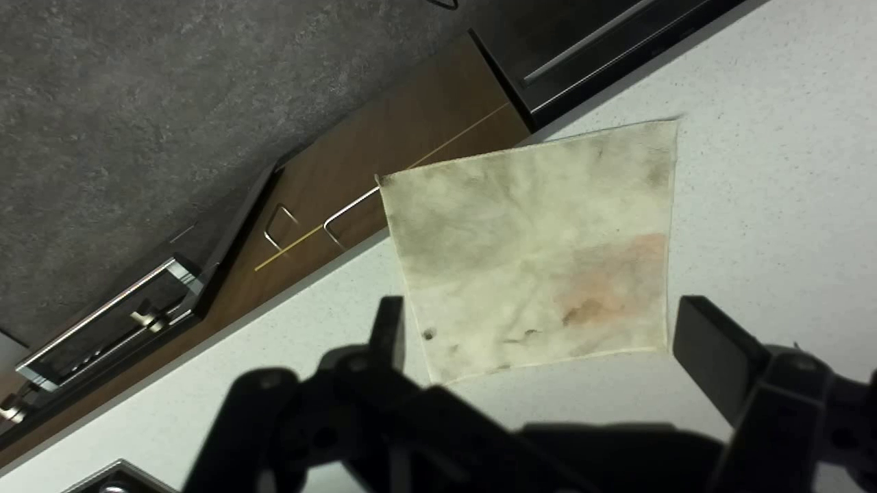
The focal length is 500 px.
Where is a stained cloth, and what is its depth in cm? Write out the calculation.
Position in the image: (538, 253)
Opposite edges: (403, 277), (668, 233)
Span in pixels = √((668 - 403)² + (277 - 233)²) = 269 px
Physical span ≈ 28.9 cm
Distance = focal length · physical span / span in pixels = 500 · 28.9 / 269 = 53.7 cm
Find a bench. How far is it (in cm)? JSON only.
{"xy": [773, 170], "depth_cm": 50.7}
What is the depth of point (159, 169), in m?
1.42
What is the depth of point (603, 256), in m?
0.55
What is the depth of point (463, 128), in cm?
68.9
